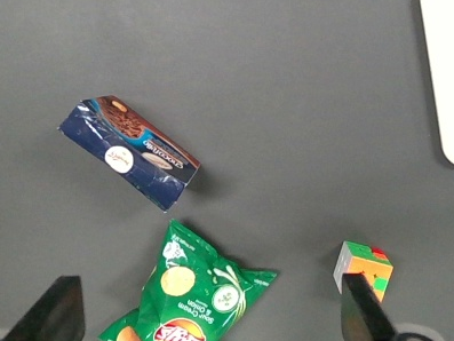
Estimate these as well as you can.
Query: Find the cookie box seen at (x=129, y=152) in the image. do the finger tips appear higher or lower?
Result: The finger tips are lower in the image.
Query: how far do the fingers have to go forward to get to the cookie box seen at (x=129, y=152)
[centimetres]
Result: In the pointing direction, the distance still to close between the jaws and the cookie box is 35.6 cm.
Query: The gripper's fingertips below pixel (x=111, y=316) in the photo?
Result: No.
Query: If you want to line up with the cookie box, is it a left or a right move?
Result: Aligning the TCP with the cookie box requires a shift to the left.
